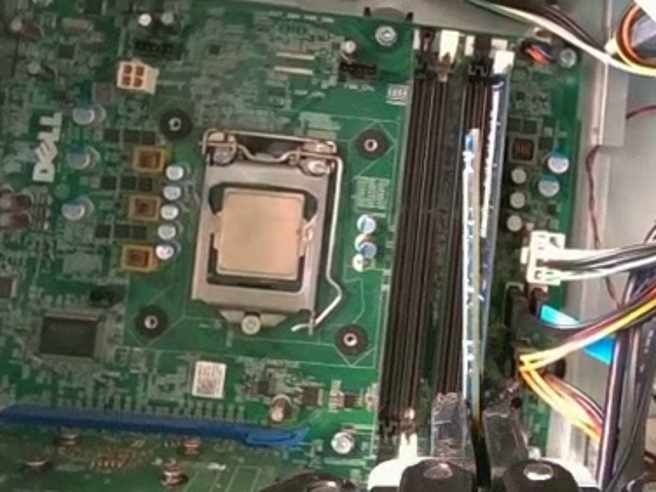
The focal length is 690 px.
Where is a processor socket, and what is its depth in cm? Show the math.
Location: (269, 187)
Opposite edges: (259, 316), (275, 137)
Apparent size = sqrt((275 - 259)^2 + (316 - 137)^2) = 180 px
Actual size ≈ 6.8 cm
Distance from the camera = focal length * actual size / apparent size = 690 * 6.8 / 180 = 26.1 cm
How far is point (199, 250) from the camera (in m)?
0.259
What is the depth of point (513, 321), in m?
0.250
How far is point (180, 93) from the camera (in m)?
0.268
